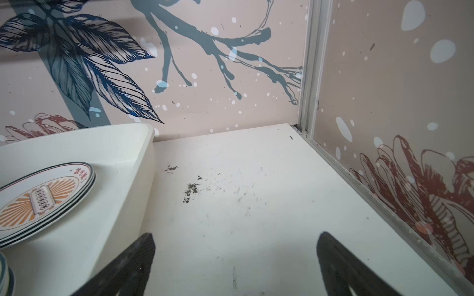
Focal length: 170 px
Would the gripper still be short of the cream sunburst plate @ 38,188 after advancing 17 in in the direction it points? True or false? false
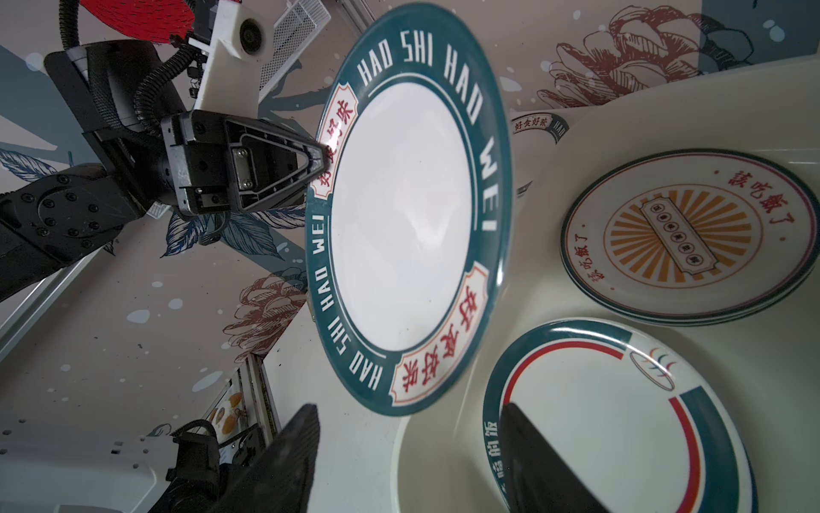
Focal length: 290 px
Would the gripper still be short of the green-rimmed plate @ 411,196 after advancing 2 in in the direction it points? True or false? true
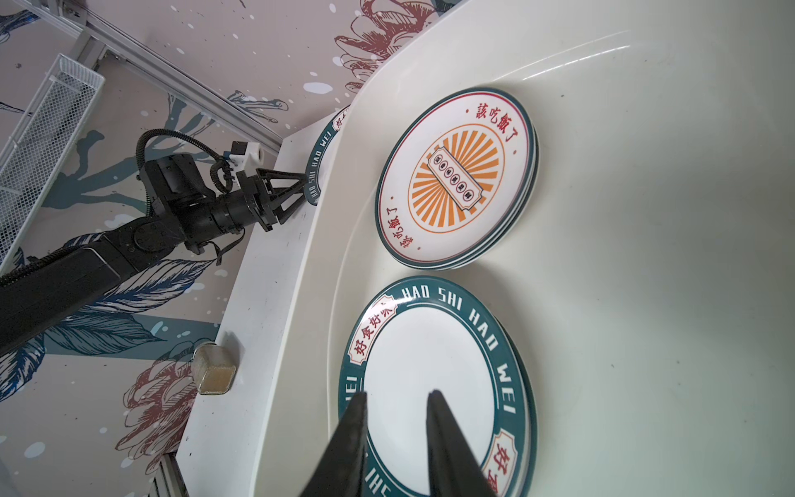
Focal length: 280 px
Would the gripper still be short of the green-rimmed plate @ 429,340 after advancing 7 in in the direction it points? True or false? false
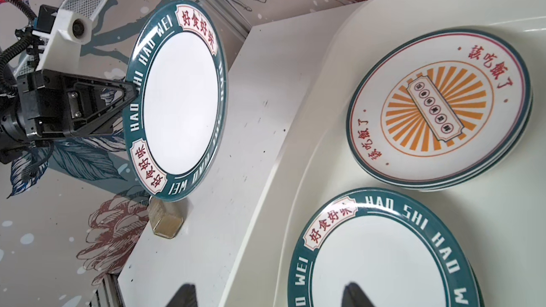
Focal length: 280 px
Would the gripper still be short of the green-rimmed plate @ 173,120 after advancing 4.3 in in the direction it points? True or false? true
